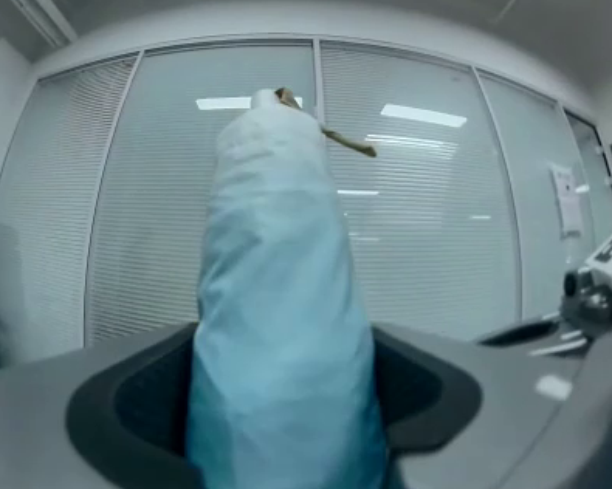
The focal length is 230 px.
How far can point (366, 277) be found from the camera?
970 mm

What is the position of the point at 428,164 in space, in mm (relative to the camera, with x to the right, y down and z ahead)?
(609, -371, 1055)

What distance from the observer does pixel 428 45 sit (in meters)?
1.159

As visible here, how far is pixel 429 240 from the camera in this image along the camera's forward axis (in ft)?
3.337

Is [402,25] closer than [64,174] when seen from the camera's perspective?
No

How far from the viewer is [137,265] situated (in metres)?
0.858

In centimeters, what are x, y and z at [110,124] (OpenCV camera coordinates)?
(-104.0, -62.1, 88.2)

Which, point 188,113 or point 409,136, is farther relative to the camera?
point 409,136

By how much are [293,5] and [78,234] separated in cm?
190.7

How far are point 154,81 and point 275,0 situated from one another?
1009 millimetres

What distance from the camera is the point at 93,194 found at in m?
0.846

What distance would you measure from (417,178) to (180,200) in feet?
3.569

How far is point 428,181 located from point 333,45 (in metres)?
0.946

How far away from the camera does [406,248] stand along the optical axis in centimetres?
100.1

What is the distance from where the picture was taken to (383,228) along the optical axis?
99.7cm

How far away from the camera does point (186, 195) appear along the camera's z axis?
0.910 meters

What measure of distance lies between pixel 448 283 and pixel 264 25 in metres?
1.747

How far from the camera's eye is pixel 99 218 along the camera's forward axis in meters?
0.847

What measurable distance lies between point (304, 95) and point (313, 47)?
0.380m

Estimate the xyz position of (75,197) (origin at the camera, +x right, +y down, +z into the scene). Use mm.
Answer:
(-1162, -200, 831)

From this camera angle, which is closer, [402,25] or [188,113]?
[188,113]
